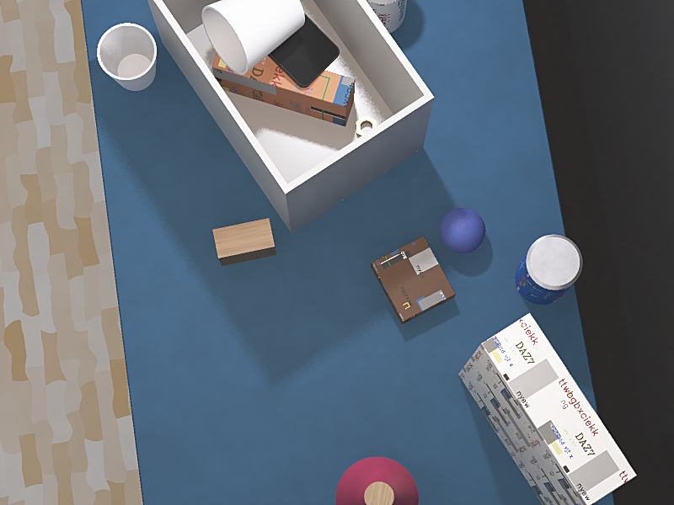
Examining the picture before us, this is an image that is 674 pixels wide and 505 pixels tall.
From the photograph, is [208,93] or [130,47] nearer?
[208,93]

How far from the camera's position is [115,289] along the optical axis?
249.3cm

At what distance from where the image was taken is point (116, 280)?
73.19 inches

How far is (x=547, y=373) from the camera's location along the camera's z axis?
5.043 ft

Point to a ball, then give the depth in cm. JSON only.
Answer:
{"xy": [462, 231], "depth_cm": 181.3}

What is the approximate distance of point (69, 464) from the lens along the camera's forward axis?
2440 mm

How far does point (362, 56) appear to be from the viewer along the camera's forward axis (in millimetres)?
1855

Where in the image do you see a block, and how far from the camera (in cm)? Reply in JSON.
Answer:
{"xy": [244, 241], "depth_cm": 181.2}

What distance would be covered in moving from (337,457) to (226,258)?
0.910 ft

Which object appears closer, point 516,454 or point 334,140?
point 516,454

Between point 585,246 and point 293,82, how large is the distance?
2.335ft

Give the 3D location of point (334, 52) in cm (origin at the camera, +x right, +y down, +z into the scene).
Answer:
(-0.4, -24.3, 181.5)

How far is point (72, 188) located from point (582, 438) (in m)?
1.257

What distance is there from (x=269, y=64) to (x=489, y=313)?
0.410 meters

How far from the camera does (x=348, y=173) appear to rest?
1.760 m

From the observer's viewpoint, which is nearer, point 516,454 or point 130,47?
point 516,454

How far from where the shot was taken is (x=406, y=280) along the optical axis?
1.830 m

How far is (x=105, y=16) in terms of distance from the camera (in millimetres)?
1923

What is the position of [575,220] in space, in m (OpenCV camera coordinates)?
(0.381, -0.051, 2.393)
